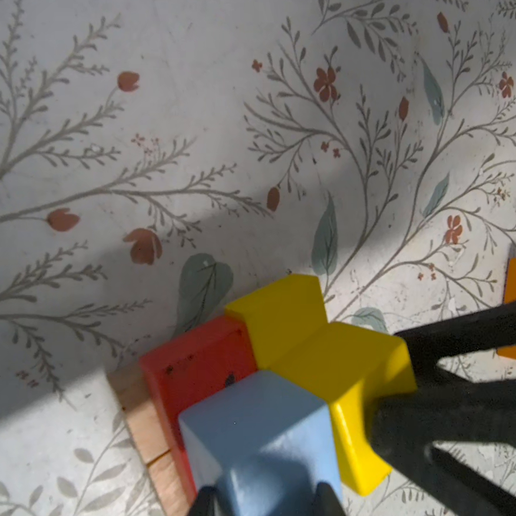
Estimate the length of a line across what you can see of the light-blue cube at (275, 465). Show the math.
Real span ≈ 3.0 cm
Opposite edges: (217, 495), (332, 436)
Span in pixels = sqrt((332 - 217)^2 + (495 - 436)^2) = 129 px
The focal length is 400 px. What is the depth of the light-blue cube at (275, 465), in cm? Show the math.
Depth = focal length * real span / span in pixels = 400 * 3.0 / 129 = 9.3 cm
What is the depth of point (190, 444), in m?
0.103
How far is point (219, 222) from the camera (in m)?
0.142
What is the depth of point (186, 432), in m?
0.102
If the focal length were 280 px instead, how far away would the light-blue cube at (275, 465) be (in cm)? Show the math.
Depth = focal length * real span / span in pixels = 280 * 3.0 / 129 = 6.5 cm
